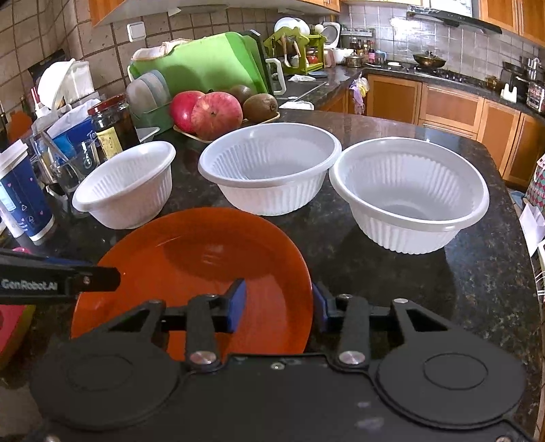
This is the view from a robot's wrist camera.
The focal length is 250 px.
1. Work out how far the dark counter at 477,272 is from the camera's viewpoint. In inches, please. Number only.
6.5
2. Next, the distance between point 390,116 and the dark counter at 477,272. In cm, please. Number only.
237.7
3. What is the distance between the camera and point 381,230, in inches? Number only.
6.5
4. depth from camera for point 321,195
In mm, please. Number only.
262
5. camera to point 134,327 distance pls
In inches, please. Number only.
2.9
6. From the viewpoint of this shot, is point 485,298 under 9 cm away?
no
